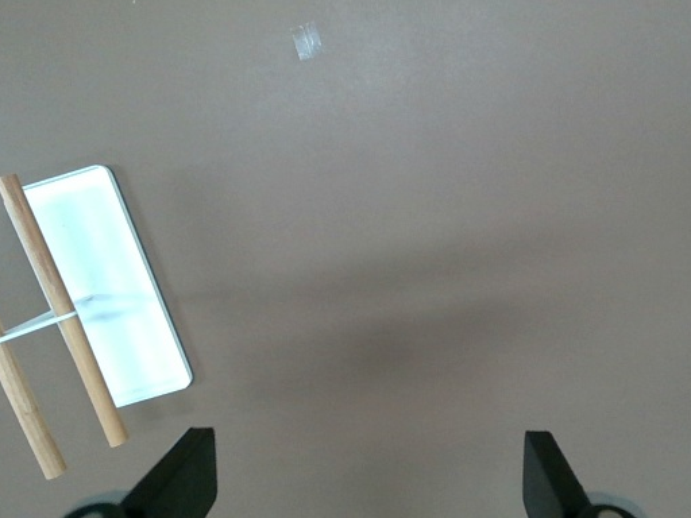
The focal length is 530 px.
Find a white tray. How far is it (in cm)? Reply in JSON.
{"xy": [84, 220], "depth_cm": 51.4}
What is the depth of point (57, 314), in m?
0.423
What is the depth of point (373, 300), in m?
0.538
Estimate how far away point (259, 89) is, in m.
0.497
